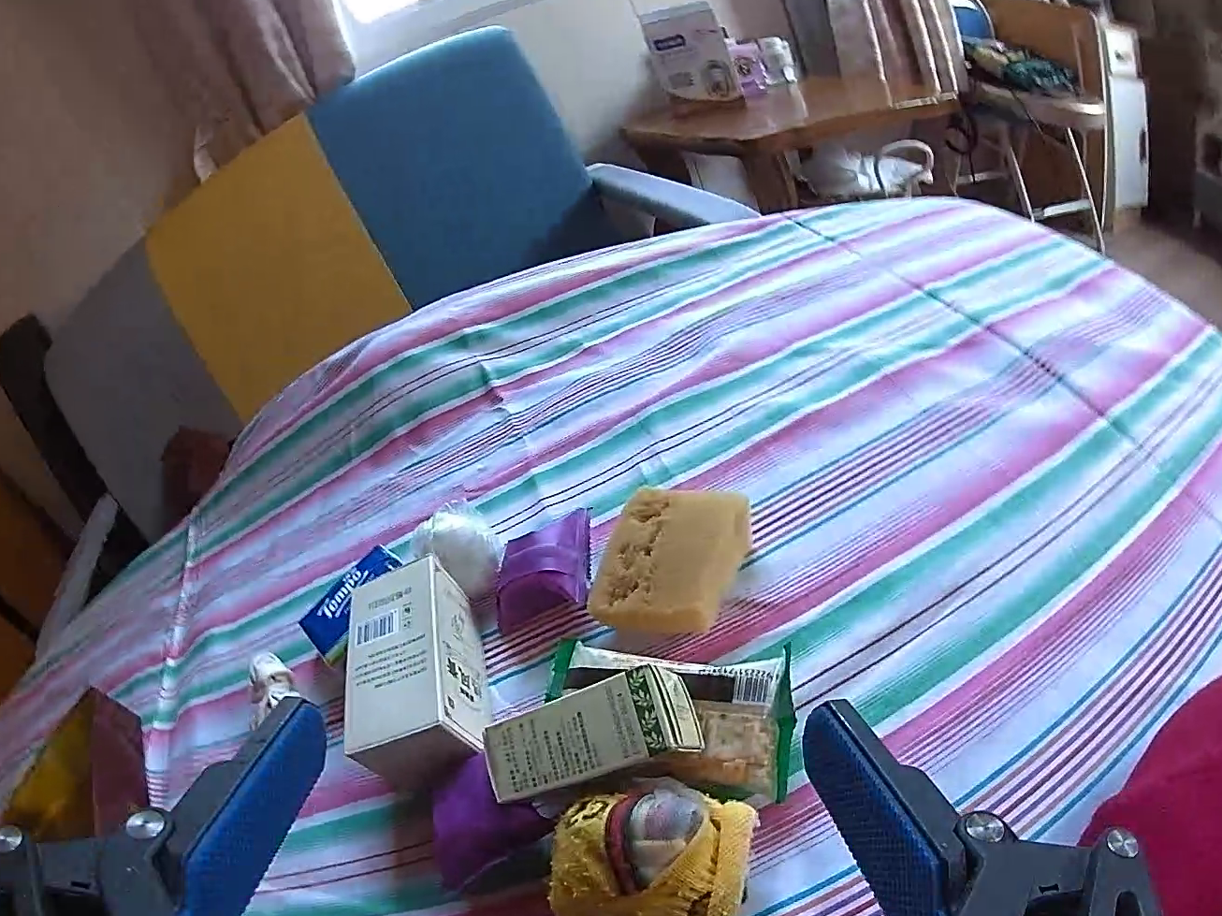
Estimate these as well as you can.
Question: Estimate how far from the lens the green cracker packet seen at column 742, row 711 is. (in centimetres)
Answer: Roughly 19.4 centimetres.

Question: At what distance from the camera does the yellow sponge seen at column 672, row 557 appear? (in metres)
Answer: I'd estimate 0.248 metres.

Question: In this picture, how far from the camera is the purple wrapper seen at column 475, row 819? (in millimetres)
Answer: Roughly 196 millimetres.

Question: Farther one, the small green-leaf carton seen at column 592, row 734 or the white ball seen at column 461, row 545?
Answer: The white ball is deeper.

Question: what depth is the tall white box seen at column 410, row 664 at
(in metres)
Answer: 0.238 metres or so.

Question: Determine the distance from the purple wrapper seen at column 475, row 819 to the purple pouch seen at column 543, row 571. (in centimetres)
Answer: I get 12.0 centimetres.

